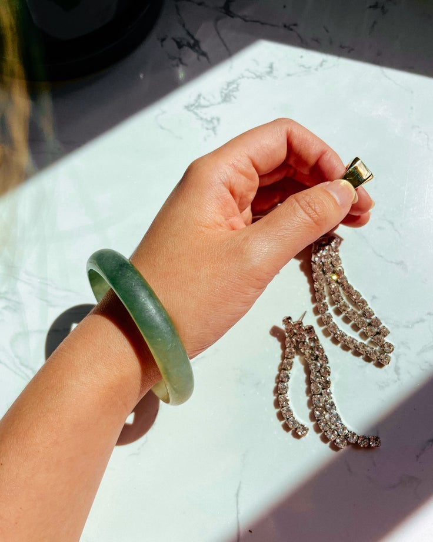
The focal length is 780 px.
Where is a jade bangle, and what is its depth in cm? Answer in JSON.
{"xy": [146, 321], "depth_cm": 31.5}
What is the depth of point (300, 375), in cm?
39.1
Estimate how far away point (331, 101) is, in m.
0.44
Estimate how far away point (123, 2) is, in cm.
42.9
